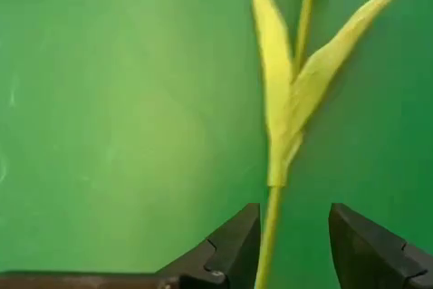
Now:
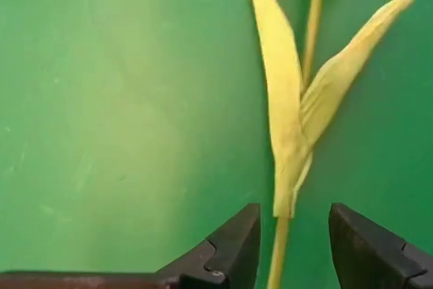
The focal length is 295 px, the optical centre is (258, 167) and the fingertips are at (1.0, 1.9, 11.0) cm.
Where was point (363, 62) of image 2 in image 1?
[347, 53]
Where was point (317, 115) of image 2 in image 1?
[306, 100]
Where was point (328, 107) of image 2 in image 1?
[315, 93]
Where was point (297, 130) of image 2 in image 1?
[289, 112]
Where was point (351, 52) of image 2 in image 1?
[337, 44]
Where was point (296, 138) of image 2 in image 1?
[288, 118]
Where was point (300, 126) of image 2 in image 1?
[291, 108]
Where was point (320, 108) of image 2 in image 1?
[308, 94]
